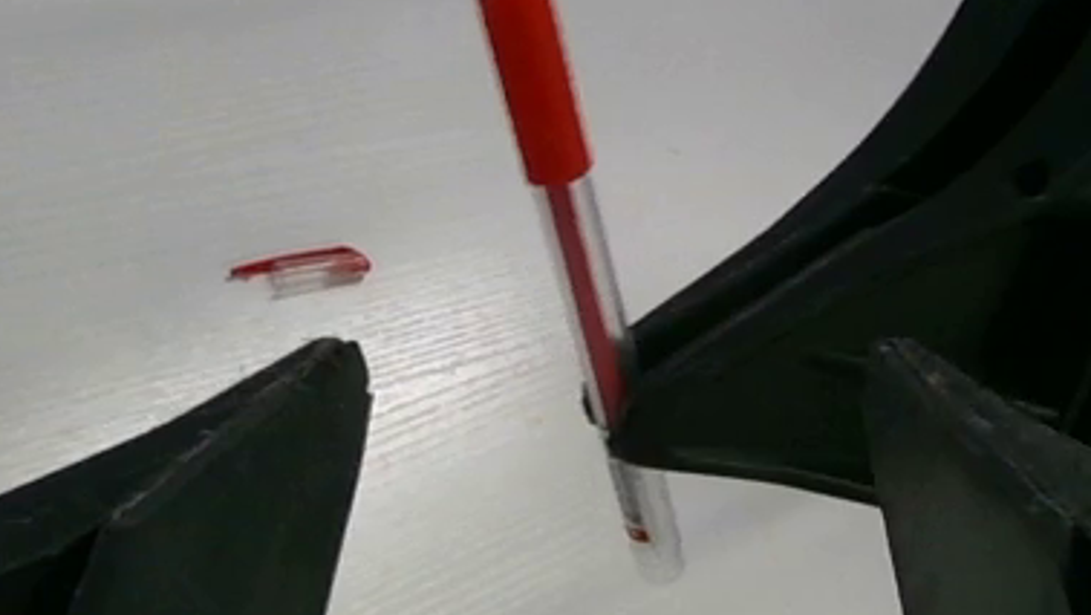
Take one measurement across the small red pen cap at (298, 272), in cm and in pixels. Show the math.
Physical size ≈ 4.7 cm
Edge pixels: (244, 282), (369, 260)
Size in the image = √((369 − 244)² + (282 − 260)²) = 127 px
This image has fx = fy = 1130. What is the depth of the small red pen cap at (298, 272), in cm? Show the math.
Depth = focal length × physical size ÷ size in the image = 1130 × 4.7 ÷ 127 = 41.8 cm
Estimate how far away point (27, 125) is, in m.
0.400
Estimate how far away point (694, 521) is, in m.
0.453
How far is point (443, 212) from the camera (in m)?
0.466
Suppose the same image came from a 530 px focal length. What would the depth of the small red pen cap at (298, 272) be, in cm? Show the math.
Depth = focal length × physical size ÷ size in the image = 530 × 4.7 ÷ 127 = 19.6 cm
